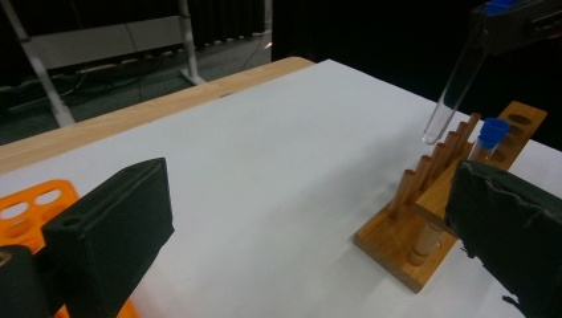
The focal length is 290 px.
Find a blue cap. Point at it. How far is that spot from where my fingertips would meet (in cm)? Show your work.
Where the fingertips would meet: at (305, 178), depth ≈ 11.4 cm
Blue cap: at (495, 129), depth ≈ 20.8 cm
Forward = object depth − fingertip depth = 20.8 − 11.4 = 9.4 cm
Right of the fingertips ≈ 14.6 cm
Down from the fingertips ≈ -3.0 cm
Straight-line distance = √(forward² + right² + down²) = √(9.4² + 14.6² + (-3.0)²) = 17.6 cm
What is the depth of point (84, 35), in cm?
138.8
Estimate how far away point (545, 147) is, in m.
0.413
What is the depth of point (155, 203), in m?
0.078
